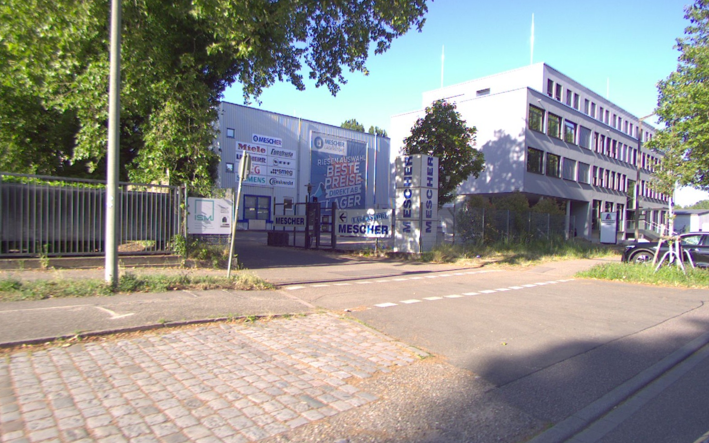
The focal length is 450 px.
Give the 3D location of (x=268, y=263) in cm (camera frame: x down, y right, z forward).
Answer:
(136, -288, 1486)

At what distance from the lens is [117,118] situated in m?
7.76

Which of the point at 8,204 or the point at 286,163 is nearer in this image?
the point at 8,204

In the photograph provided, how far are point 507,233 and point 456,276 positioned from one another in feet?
38.4

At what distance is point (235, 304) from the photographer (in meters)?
6.91

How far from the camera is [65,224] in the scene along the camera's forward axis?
1043 cm

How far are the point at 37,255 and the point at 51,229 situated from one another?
0.90 m

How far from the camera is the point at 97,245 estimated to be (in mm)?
11469

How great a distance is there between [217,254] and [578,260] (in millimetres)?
14599

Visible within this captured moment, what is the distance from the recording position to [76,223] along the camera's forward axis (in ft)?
34.8

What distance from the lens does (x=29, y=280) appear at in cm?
769

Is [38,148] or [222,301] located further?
[38,148]

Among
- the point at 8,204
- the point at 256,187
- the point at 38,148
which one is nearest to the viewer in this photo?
the point at 8,204

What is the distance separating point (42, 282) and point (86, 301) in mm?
1346

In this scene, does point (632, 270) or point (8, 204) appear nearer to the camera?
point (8, 204)

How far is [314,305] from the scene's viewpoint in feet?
25.7

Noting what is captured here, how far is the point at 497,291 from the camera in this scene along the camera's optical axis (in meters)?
10.6

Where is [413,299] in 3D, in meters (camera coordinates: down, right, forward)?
(1.48, 1.15, 8.90)

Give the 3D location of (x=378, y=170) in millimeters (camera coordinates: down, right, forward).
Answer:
(-6252, 2972, 57951)

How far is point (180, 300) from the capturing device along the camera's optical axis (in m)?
6.97

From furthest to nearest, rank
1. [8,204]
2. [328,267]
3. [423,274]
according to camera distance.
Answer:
[328,267] > [423,274] > [8,204]

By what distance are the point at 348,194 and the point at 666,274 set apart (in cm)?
4120

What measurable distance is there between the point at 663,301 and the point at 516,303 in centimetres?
372
